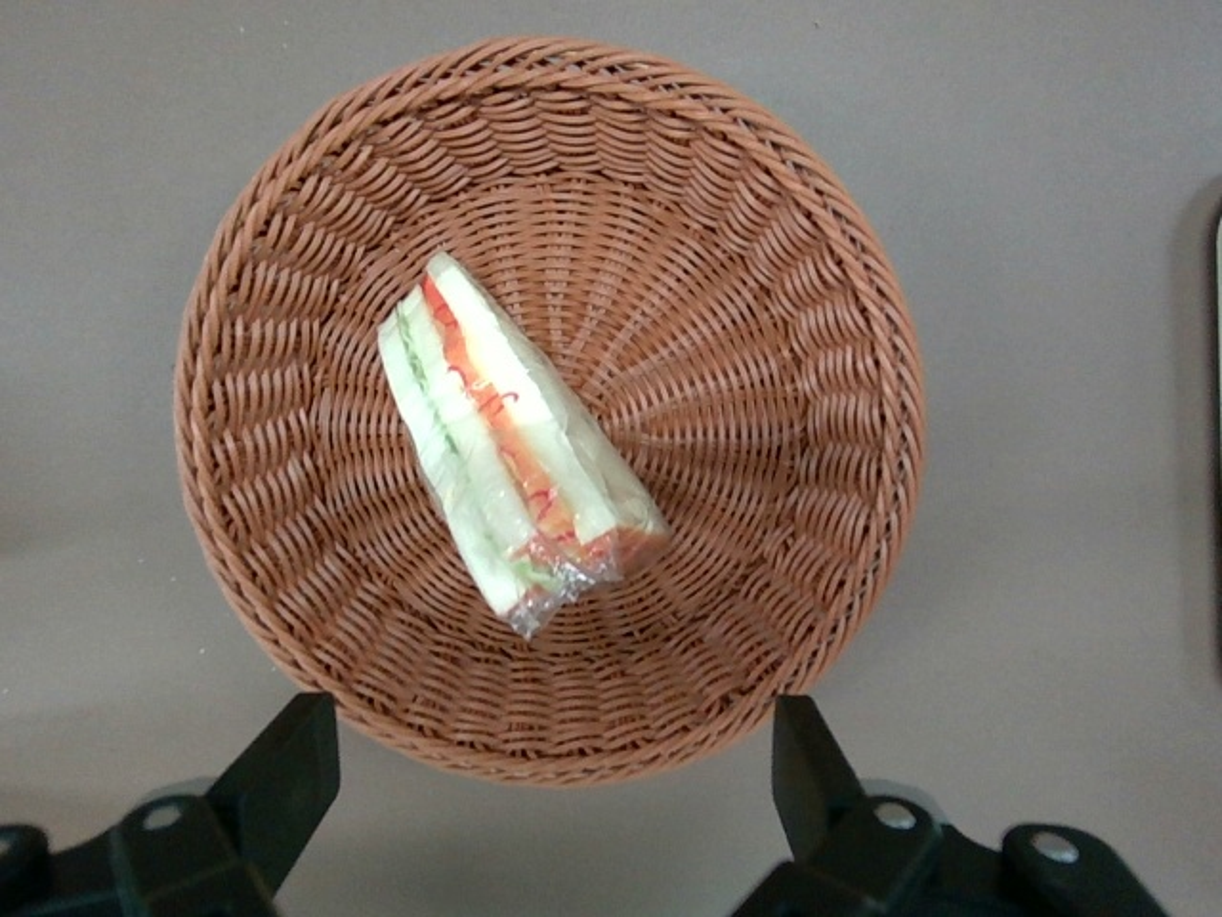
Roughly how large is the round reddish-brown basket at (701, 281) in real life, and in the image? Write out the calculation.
True size: about 28.9 cm
Edges: (283, 146), (814, 677)
Apparent size = sqrt((814 - 283)^2 + (677 - 146)^2) = 751 px
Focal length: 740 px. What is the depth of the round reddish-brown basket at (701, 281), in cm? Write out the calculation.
Depth = focal length * true size / apparent size = 740 * 28.9 / 751 = 28.5 cm
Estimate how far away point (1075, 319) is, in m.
0.330
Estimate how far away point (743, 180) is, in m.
0.281
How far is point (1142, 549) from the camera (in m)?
0.349
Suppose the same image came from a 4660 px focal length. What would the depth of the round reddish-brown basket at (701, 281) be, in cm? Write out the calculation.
Depth = focal length * true size / apparent size = 4660 * 28.9 / 751 = 179.3 cm
